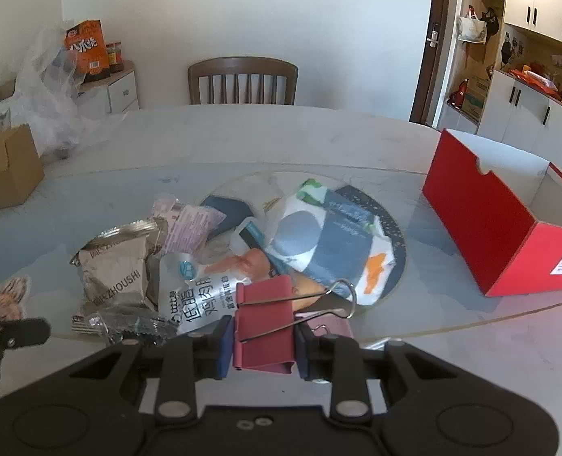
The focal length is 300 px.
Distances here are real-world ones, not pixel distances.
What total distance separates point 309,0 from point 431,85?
7.739ft

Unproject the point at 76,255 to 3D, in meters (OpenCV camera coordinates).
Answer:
(-0.165, 0.019, 0.204)

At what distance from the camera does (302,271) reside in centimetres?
21.8

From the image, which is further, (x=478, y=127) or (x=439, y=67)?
(x=439, y=67)

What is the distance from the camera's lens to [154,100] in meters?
1.210

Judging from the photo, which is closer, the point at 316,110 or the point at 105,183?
the point at 105,183

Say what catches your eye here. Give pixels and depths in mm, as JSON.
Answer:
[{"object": "open red box", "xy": [486, 223], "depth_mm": 281}, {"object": "charm", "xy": [12, 297], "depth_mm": 133}, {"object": "wooden chair", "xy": [242, 65], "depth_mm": 1116}, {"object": "white pouch", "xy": [198, 295], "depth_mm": 222}, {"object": "table", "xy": [474, 352], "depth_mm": 221}, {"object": "large red binder clip", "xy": [265, 326], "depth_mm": 132}]

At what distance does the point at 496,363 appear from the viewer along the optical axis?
210mm

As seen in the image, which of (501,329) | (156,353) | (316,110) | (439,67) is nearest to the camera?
(156,353)

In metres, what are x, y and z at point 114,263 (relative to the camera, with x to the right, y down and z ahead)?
(-0.128, 0.025, 0.207)

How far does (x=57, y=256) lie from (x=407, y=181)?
19.53 inches

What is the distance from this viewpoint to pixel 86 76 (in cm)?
88.4

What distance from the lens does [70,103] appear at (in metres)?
0.533

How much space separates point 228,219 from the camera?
339mm

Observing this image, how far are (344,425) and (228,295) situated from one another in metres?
0.186

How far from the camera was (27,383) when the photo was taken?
158 mm

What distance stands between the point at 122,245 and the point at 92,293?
0.148ft

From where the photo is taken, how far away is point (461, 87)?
2320mm
